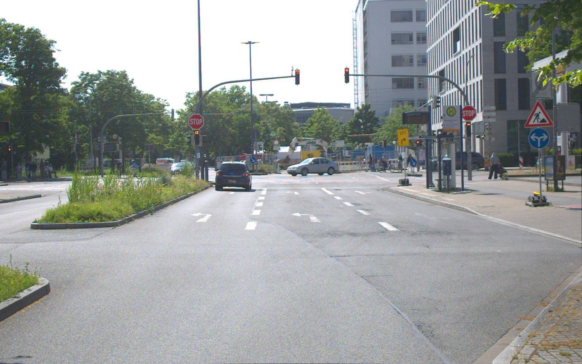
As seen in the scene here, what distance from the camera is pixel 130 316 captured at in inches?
393

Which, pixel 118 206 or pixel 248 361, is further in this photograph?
pixel 118 206

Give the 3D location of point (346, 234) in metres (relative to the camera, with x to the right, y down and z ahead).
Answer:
(1.17, 1.15, 21.26)

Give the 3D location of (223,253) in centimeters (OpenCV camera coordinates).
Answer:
(-107, 121, 1689)

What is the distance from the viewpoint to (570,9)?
9357 millimetres

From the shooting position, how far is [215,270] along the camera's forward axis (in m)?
14.4

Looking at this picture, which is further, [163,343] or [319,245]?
[319,245]

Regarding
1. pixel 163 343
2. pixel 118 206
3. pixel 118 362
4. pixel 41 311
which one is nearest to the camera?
pixel 118 362

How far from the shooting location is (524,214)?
90.7 feet

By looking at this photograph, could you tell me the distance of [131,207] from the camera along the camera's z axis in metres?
24.9

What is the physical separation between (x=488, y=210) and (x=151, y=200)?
9.54m

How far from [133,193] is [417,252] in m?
9.84

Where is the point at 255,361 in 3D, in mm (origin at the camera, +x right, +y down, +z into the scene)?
(-246, 1360, 7771)

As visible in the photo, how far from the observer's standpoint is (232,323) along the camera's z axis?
31.7 feet

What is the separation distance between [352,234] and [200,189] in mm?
24366

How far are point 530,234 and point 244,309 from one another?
12291 mm

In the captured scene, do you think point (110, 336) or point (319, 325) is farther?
point (319, 325)

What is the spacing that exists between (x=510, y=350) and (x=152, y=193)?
22951 millimetres

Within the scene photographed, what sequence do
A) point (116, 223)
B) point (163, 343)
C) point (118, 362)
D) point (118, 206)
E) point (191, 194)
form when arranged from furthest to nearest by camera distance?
point (191, 194), point (118, 206), point (116, 223), point (163, 343), point (118, 362)

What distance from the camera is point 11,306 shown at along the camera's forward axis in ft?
32.5

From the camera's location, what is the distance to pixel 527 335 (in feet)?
29.5

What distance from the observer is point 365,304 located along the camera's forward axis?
36.4ft

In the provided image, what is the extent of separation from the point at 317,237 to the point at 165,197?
11.8 meters
